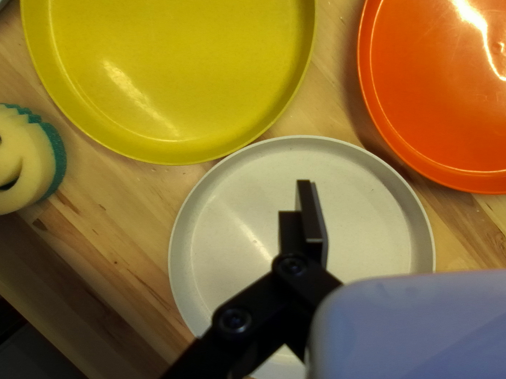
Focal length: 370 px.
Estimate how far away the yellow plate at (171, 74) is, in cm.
32.4
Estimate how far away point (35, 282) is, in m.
0.394
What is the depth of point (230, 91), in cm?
34.2
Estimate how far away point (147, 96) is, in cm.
34.7
